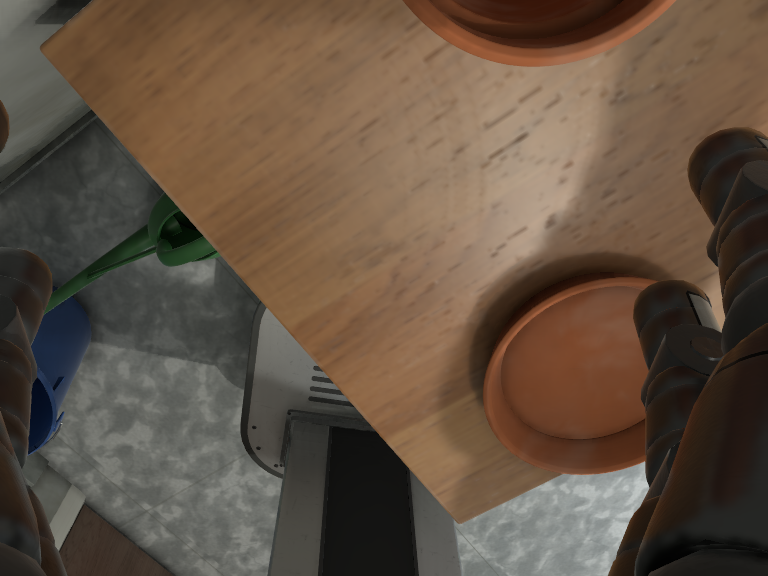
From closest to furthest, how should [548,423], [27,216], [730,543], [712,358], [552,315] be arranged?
[730,543] < [712,358] < [552,315] < [548,423] < [27,216]

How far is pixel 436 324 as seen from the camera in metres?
0.406

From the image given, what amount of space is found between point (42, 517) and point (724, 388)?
91 mm

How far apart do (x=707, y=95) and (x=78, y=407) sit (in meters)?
1.441

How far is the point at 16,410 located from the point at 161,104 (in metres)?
0.267

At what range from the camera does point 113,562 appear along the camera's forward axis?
5.058 feet

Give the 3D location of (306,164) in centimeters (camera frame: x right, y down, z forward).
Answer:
(-4.3, -6.9, 35.6)

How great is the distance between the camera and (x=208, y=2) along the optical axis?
31.7cm

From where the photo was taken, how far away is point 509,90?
34.0 cm

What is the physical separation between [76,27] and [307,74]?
0.117 metres

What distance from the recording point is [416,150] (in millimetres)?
354

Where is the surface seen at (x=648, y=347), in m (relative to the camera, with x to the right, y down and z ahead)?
(0.057, 0.013, 0.136)

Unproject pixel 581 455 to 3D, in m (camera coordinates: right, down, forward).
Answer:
(0.135, 0.114, 0.434)

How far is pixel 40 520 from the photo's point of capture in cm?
9.0

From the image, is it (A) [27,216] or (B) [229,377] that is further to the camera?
(B) [229,377]

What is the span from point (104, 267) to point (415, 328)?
84.5 centimetres

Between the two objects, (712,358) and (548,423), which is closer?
(712,358)

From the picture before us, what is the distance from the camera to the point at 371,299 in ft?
1.299

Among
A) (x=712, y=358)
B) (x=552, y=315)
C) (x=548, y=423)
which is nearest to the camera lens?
(x=712, y=358)

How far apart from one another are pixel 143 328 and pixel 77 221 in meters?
0.257

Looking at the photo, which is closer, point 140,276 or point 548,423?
point 548,423

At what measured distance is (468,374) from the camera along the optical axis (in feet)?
1.391

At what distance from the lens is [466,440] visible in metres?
0.450
